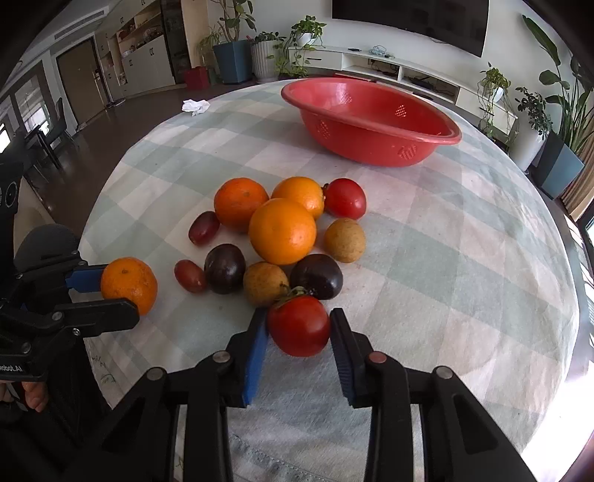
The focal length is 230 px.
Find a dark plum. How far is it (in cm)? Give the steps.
Pixel: (316, 276)
Endpoints: (295, 265), (342, 285)
Size in the image = sqrt((342 - 295)^2 + (285 - 265)^2) = 51 px
Actual size ≈ 2.8 cm
Distance = focal length * actual size / size in the image = 230 * 2.8 / 51 = 12.6 cm
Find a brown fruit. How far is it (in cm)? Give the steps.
Pixel: (266, 284)
Endpoints: (245, 295), (281, 270)
Size in the image = sqrt((281 - 245)^2 + (295 - 270)^2) = 44 px
Actual size ≈ 2.5 cm
Distance = focal length * actual size / size in the image = 230 * 2.5 / 44 = 13.1 cm
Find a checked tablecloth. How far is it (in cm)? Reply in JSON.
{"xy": [446, 241], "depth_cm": 15.8}
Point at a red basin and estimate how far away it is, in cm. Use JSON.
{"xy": [371, 124], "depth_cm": 13.8}
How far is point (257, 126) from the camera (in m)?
0.259
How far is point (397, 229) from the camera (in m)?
0.165
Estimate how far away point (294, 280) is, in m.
0.125
